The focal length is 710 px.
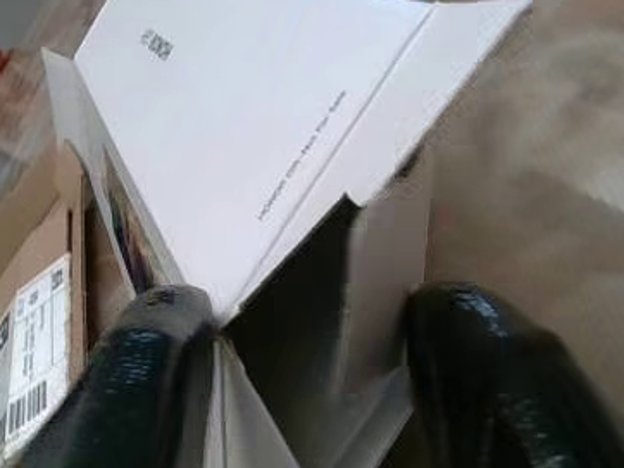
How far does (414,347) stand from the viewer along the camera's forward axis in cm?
9.4

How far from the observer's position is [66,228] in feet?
1.07

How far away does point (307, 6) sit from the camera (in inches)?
5.32

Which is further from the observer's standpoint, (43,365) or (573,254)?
(43,365)

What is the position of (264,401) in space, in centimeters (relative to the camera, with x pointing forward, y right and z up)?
(10.2, -0.7, -2.5)

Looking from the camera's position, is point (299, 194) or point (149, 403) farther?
point (299, 194)

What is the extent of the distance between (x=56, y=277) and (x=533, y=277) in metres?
0.24

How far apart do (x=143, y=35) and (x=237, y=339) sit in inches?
6.17

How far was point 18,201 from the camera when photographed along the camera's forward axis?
405 mm

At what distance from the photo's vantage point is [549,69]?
0.14m

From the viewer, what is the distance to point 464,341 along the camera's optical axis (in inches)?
3.30

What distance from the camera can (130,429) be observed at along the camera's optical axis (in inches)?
2.47

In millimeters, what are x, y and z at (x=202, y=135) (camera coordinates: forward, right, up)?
(147, -23, 20)

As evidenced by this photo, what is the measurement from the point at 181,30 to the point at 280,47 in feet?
0.23

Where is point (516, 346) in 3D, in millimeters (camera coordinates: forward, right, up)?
(80, 23, -13)

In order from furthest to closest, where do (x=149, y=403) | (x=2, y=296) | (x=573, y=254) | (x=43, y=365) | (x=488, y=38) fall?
(x=2, y=296) > (x=43, y=365) > (x=573, y=254) > (x=488, y=38) > (x=149, y=403)

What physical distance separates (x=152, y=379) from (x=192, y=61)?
12.3cm

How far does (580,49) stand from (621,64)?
0.01 metres

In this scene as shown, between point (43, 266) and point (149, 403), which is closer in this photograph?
point (149, 403)

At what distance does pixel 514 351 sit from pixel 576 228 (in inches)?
1.93

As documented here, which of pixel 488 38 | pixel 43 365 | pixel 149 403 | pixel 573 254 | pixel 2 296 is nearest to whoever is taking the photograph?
pixel 149 403

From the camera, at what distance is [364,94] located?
0.10 meters

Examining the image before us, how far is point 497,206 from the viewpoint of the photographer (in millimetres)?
137
